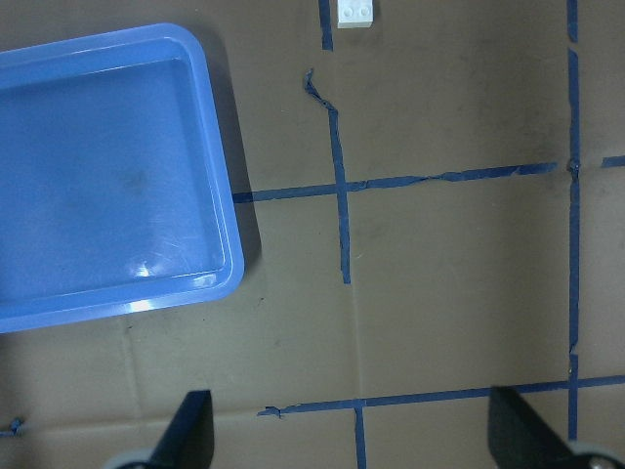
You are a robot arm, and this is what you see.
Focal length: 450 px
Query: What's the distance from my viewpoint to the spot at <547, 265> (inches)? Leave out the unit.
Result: 18.7
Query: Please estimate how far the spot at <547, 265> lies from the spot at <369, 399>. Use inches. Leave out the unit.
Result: 9.4
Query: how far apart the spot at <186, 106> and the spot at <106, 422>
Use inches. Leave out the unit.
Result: 14.2
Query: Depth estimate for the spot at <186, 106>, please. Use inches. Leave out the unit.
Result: 17.7
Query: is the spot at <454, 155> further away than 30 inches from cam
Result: nope
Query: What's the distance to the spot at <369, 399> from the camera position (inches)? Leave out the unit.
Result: 19.9
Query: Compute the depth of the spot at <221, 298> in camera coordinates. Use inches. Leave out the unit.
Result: 17.9
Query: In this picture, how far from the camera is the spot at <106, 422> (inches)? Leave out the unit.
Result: 20.1
